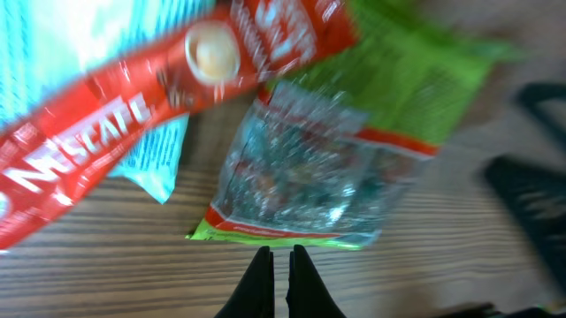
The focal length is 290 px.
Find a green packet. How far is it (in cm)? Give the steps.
Pixel: (339, 140)
Edges: (259, 244), (427, 23)
Apparent size = √((427 - 259)² + (244 - 23)²) = 278 px
True size ≈ 14.8 cm
Depth = focal length × true size / apparent size = 290 × 14.8 / 278 = 15.4 cm
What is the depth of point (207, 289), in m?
0.20
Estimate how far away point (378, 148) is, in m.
0.15
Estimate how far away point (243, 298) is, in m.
0.06
